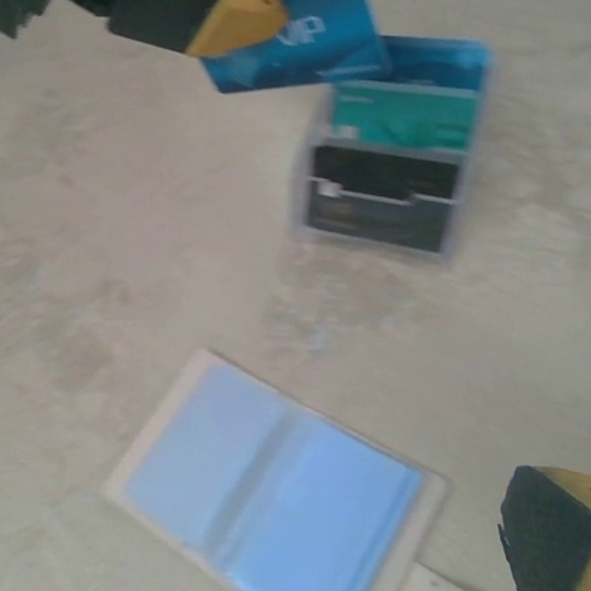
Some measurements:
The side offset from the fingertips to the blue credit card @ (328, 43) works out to 45 millimeters right.
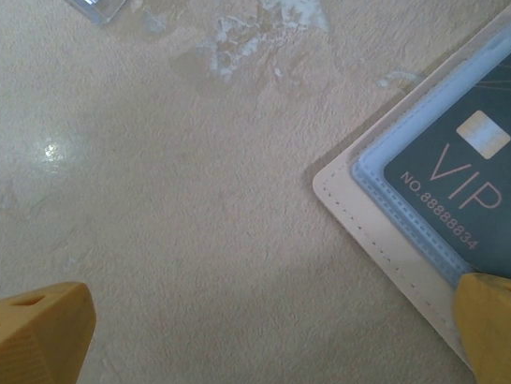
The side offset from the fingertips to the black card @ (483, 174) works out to 56 millimeters right.
